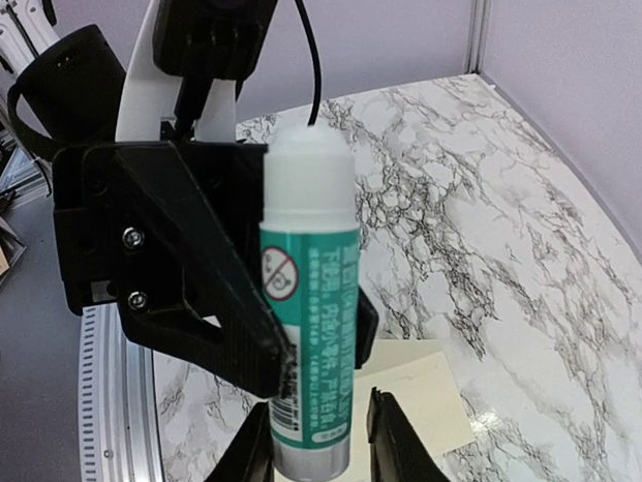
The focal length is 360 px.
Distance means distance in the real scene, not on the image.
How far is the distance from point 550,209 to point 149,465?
2.122ft

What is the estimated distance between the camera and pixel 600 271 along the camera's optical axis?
0.399 metres

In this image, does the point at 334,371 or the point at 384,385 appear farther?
the point at 384,385

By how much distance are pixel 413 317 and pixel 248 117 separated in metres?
0.530

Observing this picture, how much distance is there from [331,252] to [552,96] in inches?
27.20

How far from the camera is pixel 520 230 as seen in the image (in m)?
0.455

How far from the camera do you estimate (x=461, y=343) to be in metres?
0.378

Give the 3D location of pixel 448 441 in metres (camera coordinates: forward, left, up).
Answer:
(0.318, -0.134, -0.209)

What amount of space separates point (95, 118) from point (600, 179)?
2.220 ft

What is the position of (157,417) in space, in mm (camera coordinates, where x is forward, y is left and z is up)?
(358, 193, -210)

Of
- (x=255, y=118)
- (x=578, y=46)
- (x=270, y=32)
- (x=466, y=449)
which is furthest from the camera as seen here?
(x=255, y=118)

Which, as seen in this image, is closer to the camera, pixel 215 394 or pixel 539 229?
pixel 215 394

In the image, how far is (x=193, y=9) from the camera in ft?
0.287

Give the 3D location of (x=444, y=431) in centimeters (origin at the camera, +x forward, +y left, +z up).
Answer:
(32.4, -13.0, -20.0)

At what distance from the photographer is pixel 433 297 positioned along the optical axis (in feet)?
1.365

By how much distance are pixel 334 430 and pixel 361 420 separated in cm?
31.2

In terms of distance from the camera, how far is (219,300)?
69 mm

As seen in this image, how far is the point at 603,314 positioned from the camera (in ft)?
1.194

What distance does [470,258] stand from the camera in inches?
17.34

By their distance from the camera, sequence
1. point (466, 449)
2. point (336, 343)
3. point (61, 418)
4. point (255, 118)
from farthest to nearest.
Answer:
point (255, 118), point (61, 418), point (466, 449), point (336, 343)

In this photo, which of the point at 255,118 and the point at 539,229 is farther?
the point at 255,118

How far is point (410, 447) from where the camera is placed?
68 mm
